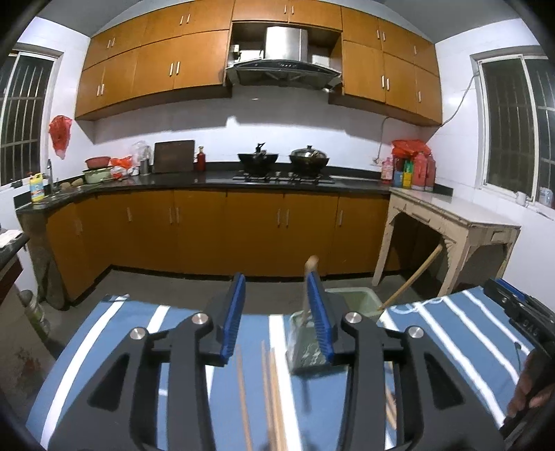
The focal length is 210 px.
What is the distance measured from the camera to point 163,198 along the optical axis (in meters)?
1.335

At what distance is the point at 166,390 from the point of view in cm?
23.4

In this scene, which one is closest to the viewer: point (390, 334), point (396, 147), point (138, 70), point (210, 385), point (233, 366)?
point (390, 334)

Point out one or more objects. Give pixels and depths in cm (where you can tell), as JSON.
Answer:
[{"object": "green utensil holder", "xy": [305, 350], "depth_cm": 27.6}, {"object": "pale side table", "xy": [451, 215], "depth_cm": 78.2}, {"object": "blue striped tablecloth", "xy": [105, 340]}]

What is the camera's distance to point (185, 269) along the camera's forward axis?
154.2cm

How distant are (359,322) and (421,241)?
1959 millimetres

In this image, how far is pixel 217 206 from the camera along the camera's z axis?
1.391 metres

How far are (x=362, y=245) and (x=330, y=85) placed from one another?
138.8cm

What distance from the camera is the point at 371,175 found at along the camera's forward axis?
6.370ft

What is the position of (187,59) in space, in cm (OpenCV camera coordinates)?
(-70.1, -130.2, 116.7)

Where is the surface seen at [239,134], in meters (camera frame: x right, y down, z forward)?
(-0.332, -0.818, 1.759)

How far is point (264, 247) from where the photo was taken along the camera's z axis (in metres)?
1.517

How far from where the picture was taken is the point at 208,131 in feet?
5.664

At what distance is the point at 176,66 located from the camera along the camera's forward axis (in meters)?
1.180

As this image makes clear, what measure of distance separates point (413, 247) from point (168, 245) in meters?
2.050

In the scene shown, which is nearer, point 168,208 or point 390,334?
point 390,334

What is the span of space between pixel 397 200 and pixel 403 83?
112.3 cm

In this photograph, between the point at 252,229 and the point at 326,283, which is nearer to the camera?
the point at 252,229
